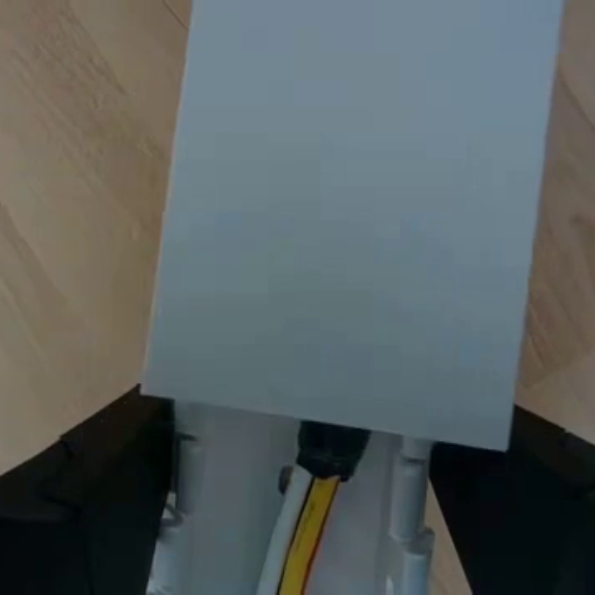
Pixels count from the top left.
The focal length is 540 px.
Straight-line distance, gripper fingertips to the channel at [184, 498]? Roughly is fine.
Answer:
About 3 centimetres from the channel at [184, 498].
